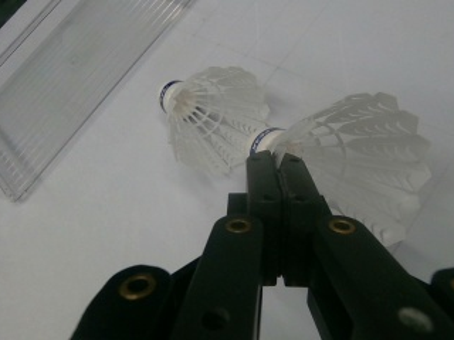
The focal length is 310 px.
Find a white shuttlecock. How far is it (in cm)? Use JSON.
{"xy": [213, 105], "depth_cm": 20.5}
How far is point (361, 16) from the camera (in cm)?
20.7
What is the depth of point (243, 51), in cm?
23.1
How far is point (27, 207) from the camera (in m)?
0.245
